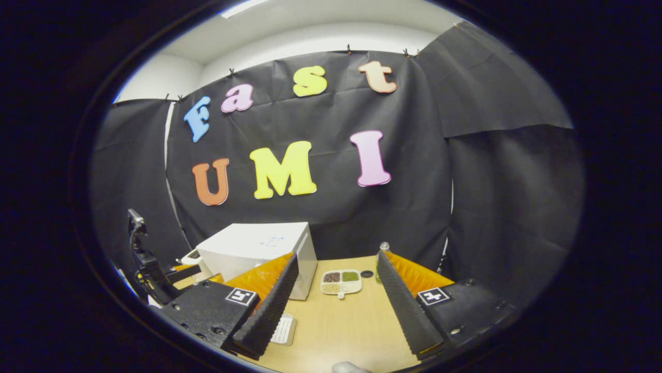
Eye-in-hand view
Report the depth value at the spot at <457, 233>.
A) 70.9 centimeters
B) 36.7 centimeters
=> A) 70.9 centimeters
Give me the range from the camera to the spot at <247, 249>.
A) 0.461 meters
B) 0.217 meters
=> A) 0.461 meters
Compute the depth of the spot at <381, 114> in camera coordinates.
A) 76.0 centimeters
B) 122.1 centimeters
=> A) 76.0 centimeters
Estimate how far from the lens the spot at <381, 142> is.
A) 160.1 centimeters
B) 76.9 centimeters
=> B) 76.9 centimeters
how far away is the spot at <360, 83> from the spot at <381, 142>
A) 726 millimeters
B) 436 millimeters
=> B) 436 millimeters
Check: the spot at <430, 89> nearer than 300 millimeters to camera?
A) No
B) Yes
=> A) No
